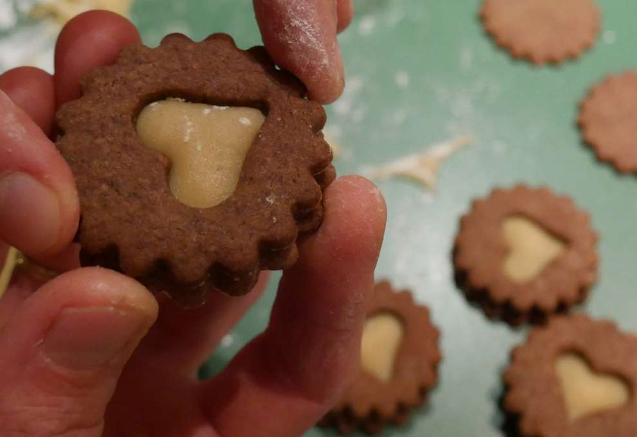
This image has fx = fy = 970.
Teleop here, how wide is the cookie with heart hole seen at (195, 165) so I can set the jaws in inches? Answer in JSON. -> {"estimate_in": 1.9}
